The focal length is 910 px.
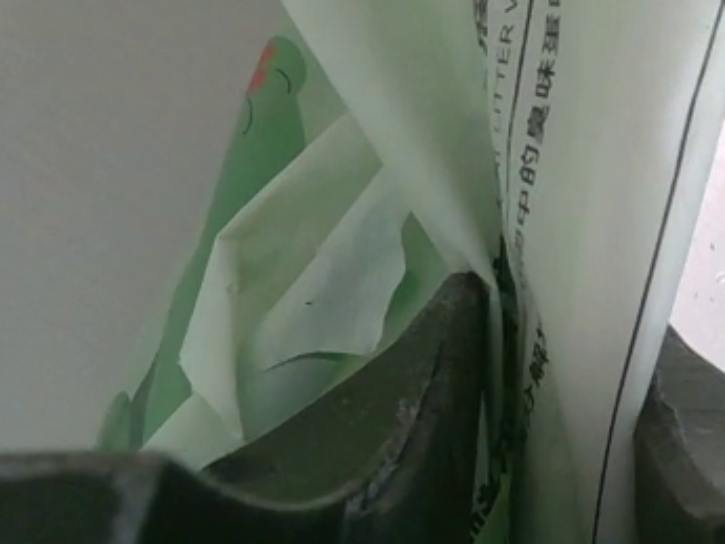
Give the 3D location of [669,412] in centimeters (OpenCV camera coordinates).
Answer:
(3.0, 1.4, 8.5)

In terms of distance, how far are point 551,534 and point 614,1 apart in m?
0.061

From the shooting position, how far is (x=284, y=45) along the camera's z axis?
9.41 inches

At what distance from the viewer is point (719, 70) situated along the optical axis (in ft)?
0.291

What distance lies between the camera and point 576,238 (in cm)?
9.7

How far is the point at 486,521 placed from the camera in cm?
12.1

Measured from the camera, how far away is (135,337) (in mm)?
251

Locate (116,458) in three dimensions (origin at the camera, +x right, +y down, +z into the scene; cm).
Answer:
(-0.9, 0.7, 3.8)

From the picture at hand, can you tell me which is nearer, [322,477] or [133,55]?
[322,477]

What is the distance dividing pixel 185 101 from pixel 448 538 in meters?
0.173

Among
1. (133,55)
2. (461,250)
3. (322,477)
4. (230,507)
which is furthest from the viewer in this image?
(133,55)

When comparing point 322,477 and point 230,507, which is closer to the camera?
point 230,507

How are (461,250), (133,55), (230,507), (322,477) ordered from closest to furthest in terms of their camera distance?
(230,507) → (322,477) → (461,250) → (133,55)

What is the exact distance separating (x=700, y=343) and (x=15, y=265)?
7.53 inches

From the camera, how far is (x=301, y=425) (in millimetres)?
90

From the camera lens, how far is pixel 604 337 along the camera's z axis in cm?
9.7

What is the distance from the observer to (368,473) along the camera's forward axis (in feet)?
0.239

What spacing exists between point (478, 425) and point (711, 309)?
0.175 m

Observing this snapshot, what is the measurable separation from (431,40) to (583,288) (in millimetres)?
55

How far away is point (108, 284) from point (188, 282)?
20 mm

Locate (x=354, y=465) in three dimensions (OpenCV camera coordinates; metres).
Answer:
(0.000, 0.016, 0.077)

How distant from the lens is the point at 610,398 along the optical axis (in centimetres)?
9.8

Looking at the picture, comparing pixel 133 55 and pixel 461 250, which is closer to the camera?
pixel 461 250
